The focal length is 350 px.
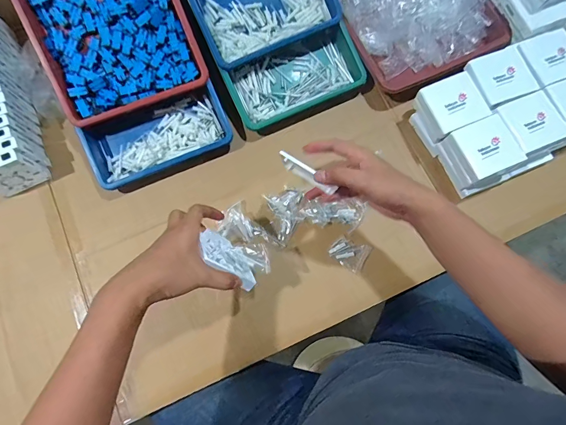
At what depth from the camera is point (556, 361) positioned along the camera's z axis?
0.36 m

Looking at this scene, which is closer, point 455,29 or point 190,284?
point 190,284

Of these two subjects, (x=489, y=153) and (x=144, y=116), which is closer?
(x=489, y=153)

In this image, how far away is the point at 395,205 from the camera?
1.367 feet

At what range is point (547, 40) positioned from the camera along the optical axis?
55.4 cm

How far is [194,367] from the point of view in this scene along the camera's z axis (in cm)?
54.1

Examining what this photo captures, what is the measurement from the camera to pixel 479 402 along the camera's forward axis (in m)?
0.28

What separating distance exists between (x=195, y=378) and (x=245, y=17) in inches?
23.68

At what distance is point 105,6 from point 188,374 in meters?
0.60

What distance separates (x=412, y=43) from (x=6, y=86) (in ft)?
2.29

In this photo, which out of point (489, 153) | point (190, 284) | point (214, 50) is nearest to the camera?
point (190, 284)

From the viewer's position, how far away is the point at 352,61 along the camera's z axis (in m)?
0.62

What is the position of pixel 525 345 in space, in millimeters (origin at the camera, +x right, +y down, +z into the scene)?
(269, 147, 383)

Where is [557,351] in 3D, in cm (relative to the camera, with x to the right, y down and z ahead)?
(28.8, 14.6, 36.2)

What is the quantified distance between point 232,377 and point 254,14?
1.983 ft

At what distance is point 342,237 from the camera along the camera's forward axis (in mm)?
579

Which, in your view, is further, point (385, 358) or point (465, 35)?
point (465, 35)

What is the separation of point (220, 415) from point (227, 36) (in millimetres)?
609

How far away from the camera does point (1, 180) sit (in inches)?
21.77

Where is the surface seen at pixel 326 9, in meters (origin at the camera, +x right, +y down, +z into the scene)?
(0.076, -0.355, 0.604)

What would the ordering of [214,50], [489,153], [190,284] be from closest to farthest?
[190,284] → [489,153] → [214,50]

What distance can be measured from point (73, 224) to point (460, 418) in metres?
0.61

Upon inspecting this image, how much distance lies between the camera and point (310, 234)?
579mm
